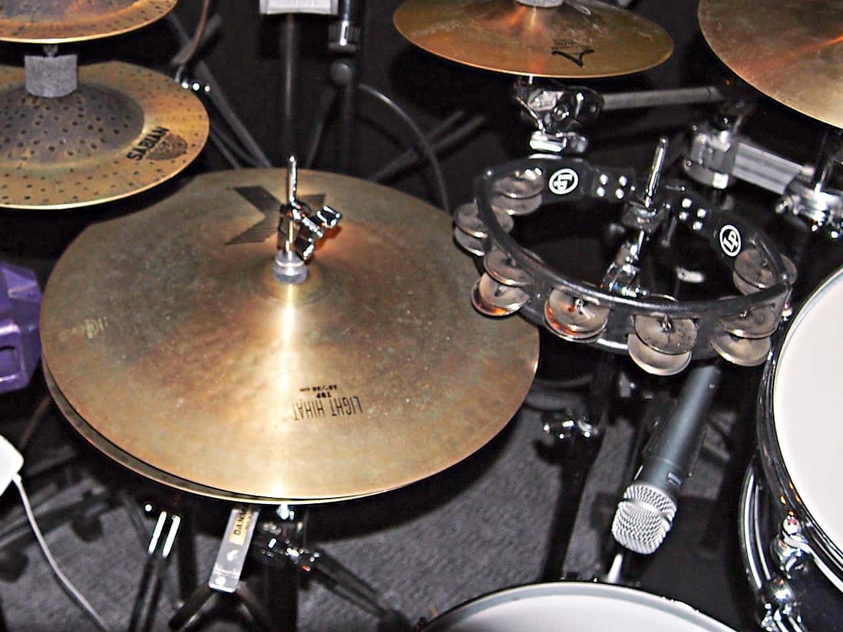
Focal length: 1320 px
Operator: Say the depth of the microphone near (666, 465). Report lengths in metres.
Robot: 0.917 m.
